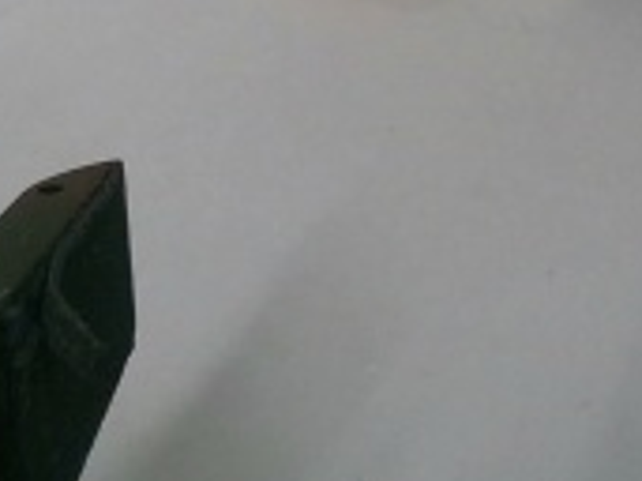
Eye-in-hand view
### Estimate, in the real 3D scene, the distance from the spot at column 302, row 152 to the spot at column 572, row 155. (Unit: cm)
6.9

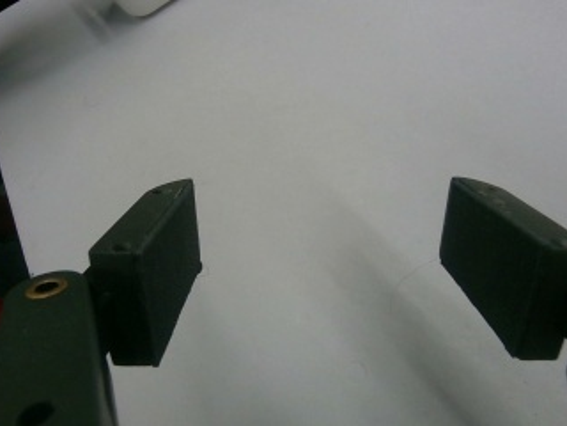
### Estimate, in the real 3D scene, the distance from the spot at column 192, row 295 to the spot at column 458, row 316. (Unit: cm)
10.9

